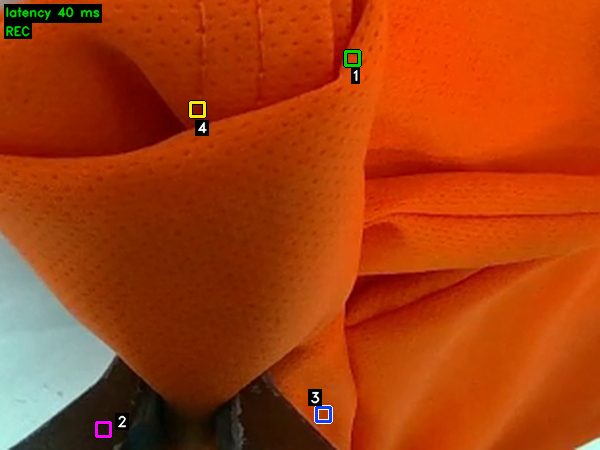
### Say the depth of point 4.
~3.5 inches

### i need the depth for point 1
~3.5 inches

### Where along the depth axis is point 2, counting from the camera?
~3.5 inches

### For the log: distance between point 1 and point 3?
~3.9 inches

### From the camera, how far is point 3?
~6.5 inches

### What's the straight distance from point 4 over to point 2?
~1.6 inches

